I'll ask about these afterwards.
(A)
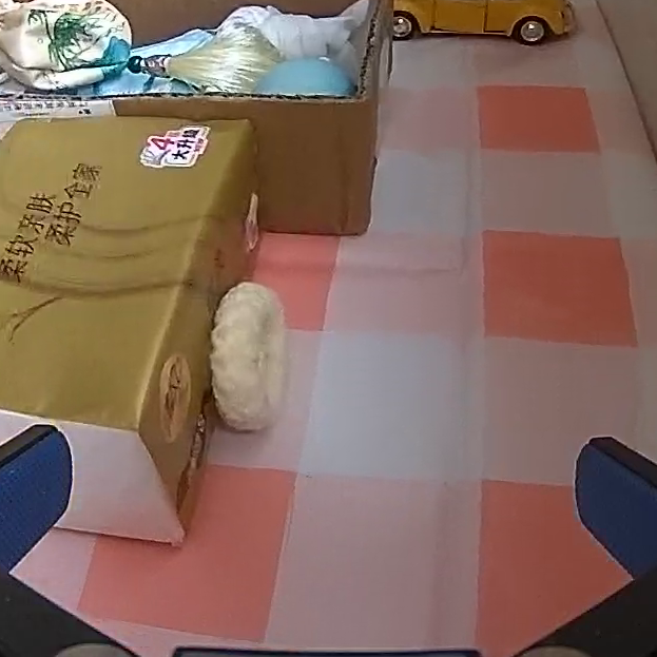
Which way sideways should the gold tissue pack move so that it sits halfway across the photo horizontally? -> right
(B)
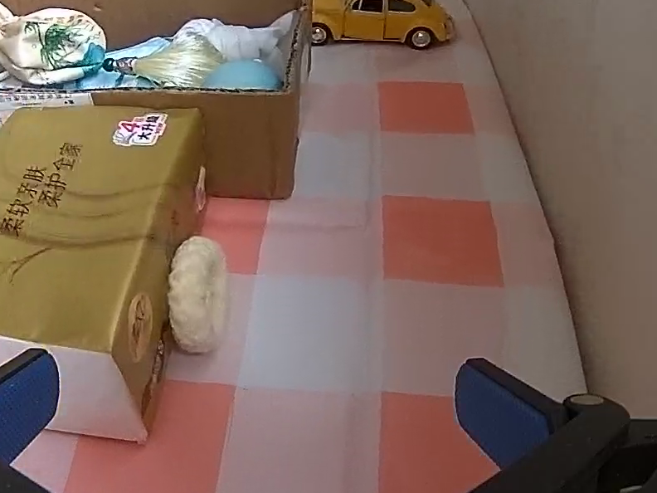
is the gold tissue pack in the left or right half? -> left
